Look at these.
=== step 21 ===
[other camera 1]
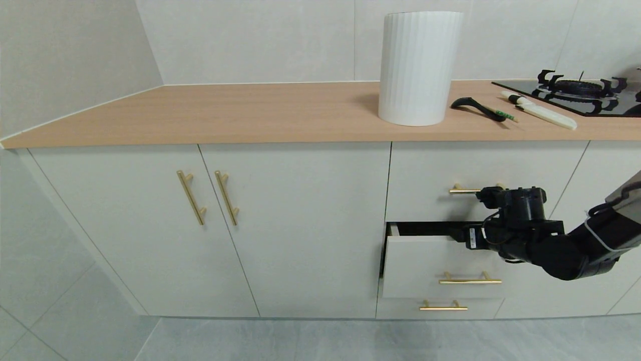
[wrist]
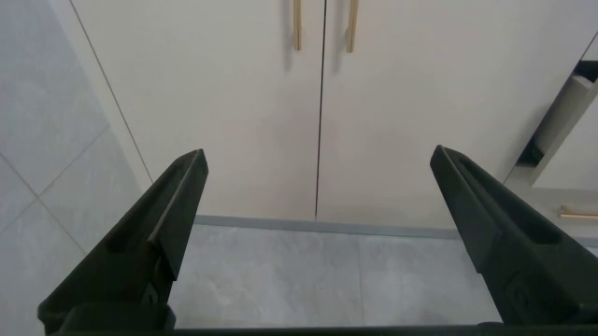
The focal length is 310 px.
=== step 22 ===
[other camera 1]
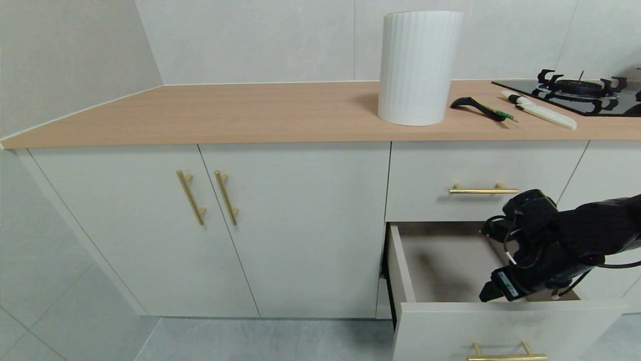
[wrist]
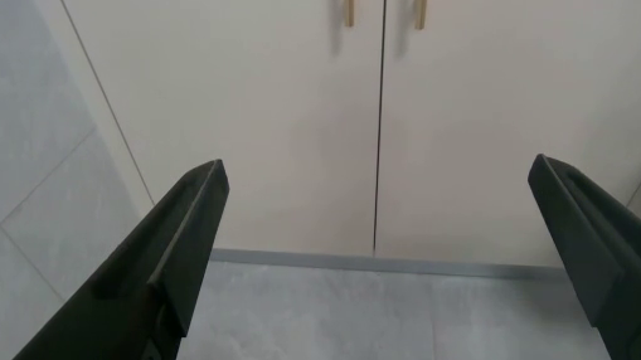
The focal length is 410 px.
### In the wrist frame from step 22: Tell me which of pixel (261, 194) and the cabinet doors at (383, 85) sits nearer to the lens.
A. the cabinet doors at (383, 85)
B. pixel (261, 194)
A.

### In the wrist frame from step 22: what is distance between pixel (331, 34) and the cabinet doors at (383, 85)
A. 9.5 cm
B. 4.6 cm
A.

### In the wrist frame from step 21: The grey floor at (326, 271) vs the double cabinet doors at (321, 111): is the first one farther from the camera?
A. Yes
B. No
A.

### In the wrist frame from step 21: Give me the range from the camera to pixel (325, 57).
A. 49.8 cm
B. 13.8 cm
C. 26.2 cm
A.

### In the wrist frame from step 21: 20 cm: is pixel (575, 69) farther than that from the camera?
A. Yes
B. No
A.

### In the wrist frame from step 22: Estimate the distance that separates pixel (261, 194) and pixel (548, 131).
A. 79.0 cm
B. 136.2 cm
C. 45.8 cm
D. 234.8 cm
C.

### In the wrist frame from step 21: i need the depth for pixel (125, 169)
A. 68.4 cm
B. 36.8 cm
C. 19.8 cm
A.

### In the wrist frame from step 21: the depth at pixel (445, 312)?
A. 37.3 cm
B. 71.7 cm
B.

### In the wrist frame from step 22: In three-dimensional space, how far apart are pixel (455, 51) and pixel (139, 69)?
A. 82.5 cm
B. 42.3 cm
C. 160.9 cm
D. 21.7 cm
B.

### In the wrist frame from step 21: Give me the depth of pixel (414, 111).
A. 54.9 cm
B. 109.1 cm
A.

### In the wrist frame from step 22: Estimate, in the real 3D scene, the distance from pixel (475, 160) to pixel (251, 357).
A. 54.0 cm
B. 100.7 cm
A.

